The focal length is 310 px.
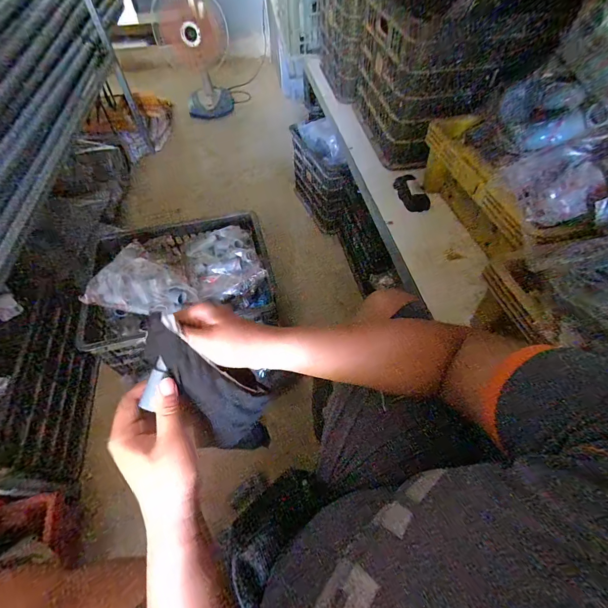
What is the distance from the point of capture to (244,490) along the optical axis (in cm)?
48.2

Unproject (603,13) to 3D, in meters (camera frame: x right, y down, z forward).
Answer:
(0.424, -0.411, 0.440)

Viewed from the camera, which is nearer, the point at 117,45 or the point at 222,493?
the point at 222,493

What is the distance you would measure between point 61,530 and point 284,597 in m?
0.537

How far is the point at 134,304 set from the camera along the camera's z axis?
27.93 inches

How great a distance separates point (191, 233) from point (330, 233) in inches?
20.06

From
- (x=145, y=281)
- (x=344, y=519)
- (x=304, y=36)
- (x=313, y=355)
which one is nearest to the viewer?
(x=313, y=355)

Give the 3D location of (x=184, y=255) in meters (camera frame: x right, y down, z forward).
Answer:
(-0.341, -0.140, 0.890)

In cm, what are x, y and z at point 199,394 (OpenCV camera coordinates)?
(-11.3, 9.8, 33.7)

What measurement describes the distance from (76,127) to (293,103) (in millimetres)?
1317

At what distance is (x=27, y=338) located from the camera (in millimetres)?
713

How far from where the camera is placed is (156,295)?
71.9 centimetres

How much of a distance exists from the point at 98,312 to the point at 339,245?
2.688 feet

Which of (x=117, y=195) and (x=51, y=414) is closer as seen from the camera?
(x=51, y=414)

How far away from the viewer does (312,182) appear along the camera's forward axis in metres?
1.194

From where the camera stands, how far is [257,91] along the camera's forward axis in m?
2.035

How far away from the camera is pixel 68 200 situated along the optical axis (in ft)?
3.368

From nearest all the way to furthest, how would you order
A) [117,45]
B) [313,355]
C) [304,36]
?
[313,355] → [304,36] → [117,45]

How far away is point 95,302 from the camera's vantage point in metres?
0.738

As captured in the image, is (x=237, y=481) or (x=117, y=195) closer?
(x=237, y=481)

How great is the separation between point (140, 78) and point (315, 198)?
144.0 cm

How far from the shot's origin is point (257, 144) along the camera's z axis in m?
2.194

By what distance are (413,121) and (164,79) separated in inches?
72.11
